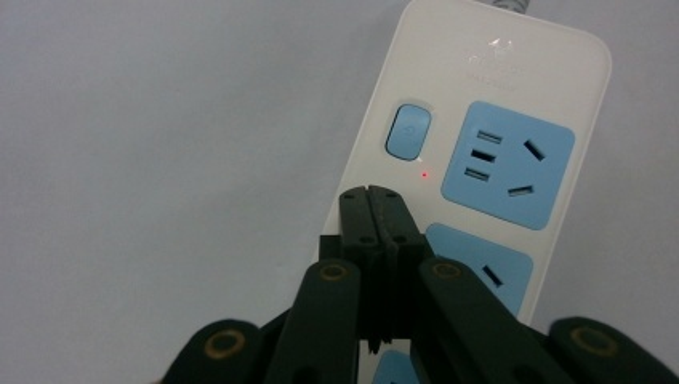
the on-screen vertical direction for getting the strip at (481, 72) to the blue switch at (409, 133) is down
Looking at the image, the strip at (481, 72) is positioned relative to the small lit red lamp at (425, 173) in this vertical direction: up.
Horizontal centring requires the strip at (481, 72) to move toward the left.
